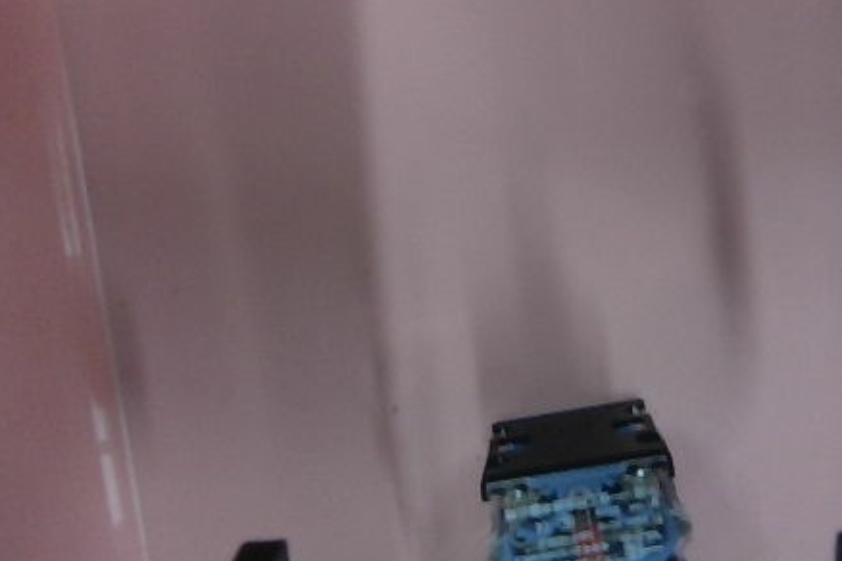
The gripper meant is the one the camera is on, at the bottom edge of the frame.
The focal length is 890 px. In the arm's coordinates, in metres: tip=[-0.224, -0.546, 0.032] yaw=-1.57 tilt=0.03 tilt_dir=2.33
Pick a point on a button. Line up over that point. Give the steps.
Button: at (587, 531)
Going straight down, the gripper lands at: (556, 556)
Offset right in the picture ≈ 0.005 m
Offset up in the picture ≈ 0.004 m
Picture right, in the arm's axes = (cos(yaw), sin(yaw)) = (cos(-1.57), sin(-1.57)) = (0.001, -1.000)
Picture up, in the arm's axes = (-sin(yaw), cos(yaw)) = (1.000, 0.001)
Move = offset right × picture right + offset up × picture up = 0.005 × (0.001, -1.000) + 0.004 × (1.000, 0.001) = (0.004, -0.005) m
Target = tip + move = (-0.224, -0.546) + (0.004, -0.005) = (-0.220, -0.551) m
Length of the move = √(0.004² + (-0.005)²) = 0.006 m
Already lined up (within 0.02 m)? 0.006 < 0.02, so yes
